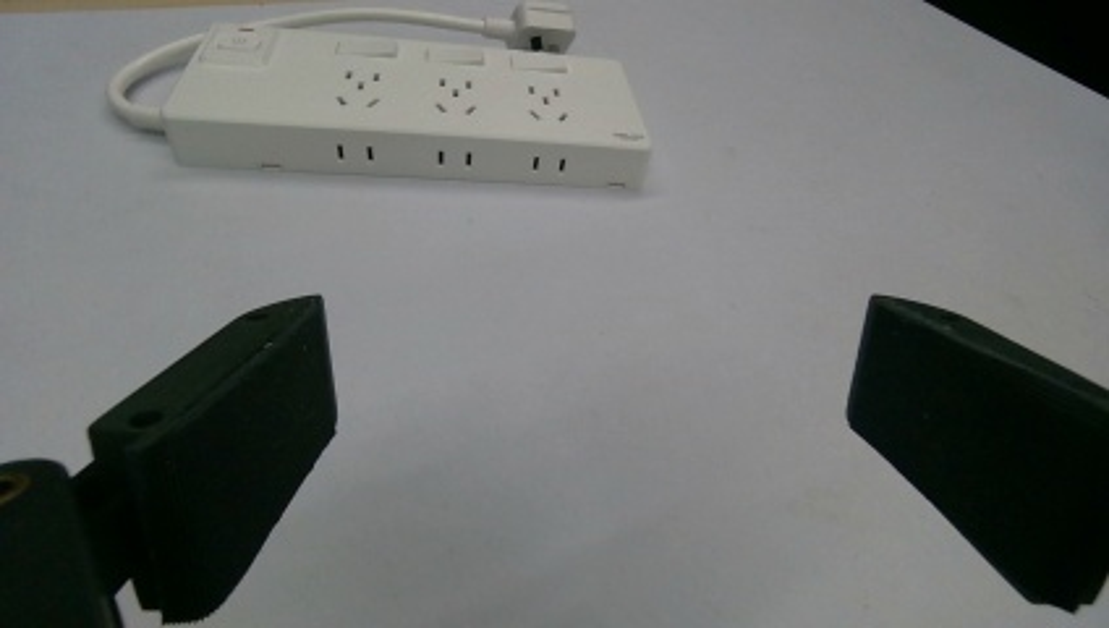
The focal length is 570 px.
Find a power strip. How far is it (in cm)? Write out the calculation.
Position in the image: (404, 111)
Edge pixels: (122, 70), (634, 97)
Span in pixels = sqrt((634 - 122)^2 + (97 - 70)^2) = 513 px
Physical span: about 25.0 cm
Depth = focal length * physical span / span in pixels = 570 * 25.0 / 513 = 27.8 cm
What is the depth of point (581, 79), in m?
0.295
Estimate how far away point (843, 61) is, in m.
0.429
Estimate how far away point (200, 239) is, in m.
0.218
